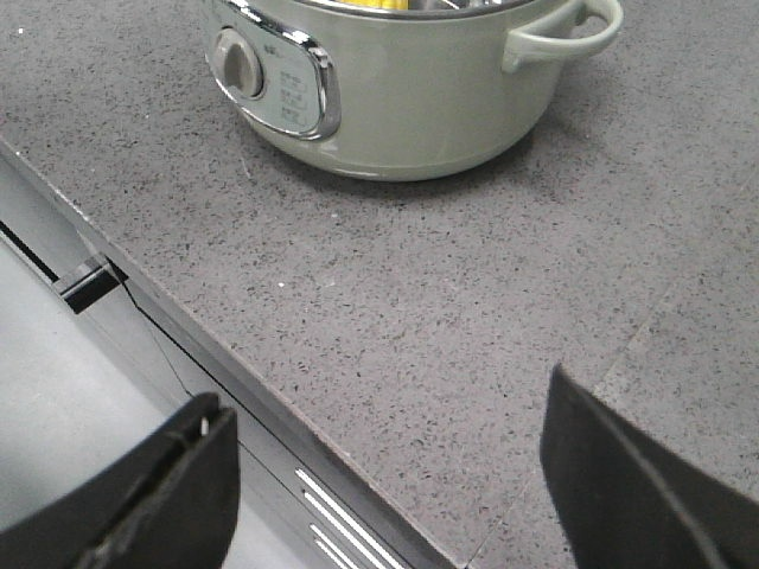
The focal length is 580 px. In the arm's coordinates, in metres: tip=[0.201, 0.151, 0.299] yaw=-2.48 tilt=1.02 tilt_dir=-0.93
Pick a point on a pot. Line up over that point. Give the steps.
Pot: at (420, 91)
Where the gripper would land: below the picture
Error right in the picture ≈ 0.025 m
Error up in the picture ≈ 0.230 m
Picture right, in the arm's axes = (cos(yaw), sin(yaw)) = (cos(-2.48), sin(-2.48)) = (-0.789, -0.614)
Picture up, in the arm's axes = (-sin(yaw), cos(yaw)) = (0.614, -0.789)
Move = error right * picture right + error up * picture up = 0.025 * (-0.789, -0.614) + 0.230 * (0.614, -0.789) = (0.121, -0.197) m
Goal = tip + move = (0.201, 0.151) + (0.121, -0.197) = (0.322, -0.046) m
Distance to move = sqrt(0.121^2 + (-0.197)^2) = 0.231 m
Lined up before the move (within 0.02 m)? 0.231 >= 0.02, so no
